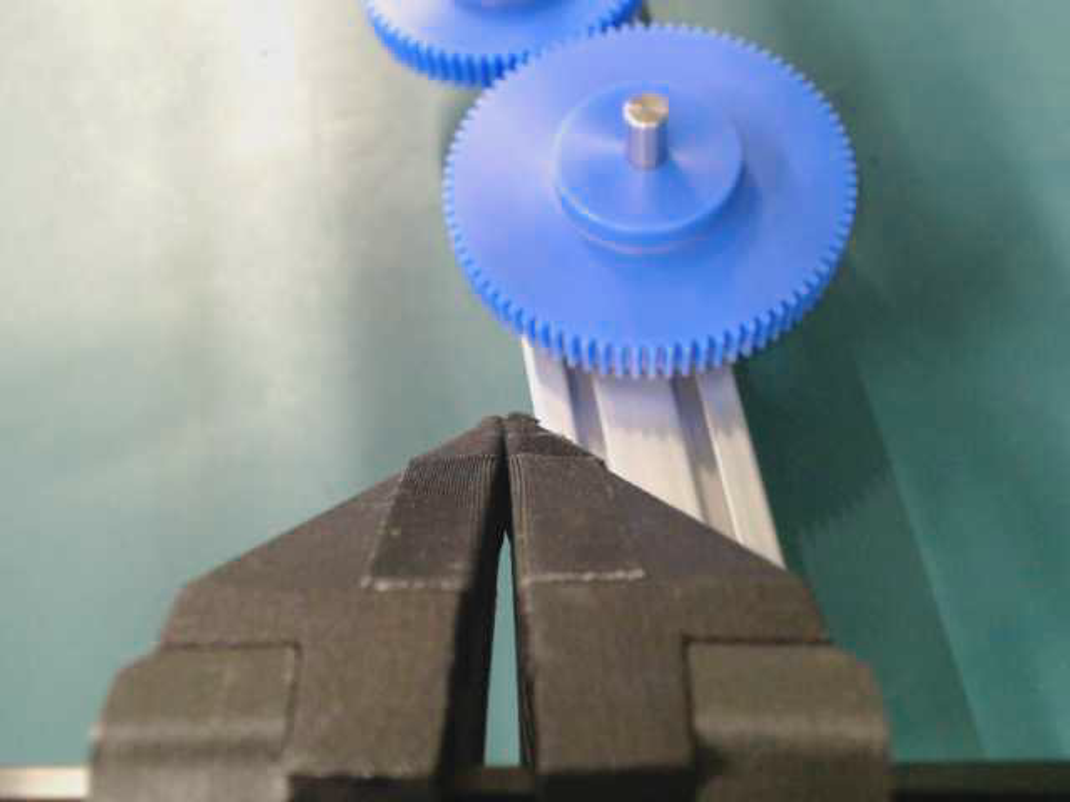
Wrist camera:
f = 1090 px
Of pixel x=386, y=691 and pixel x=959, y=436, pixel x=386, y=691 is higher.
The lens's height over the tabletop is 310 mm.
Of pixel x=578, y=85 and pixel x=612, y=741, pixel x=612, y=741 is higher.
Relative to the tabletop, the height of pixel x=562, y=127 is 62 mm.
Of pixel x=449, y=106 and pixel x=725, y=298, pixel x=725, y=298 is higher.
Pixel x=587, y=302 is 52 mm above the tabletop.
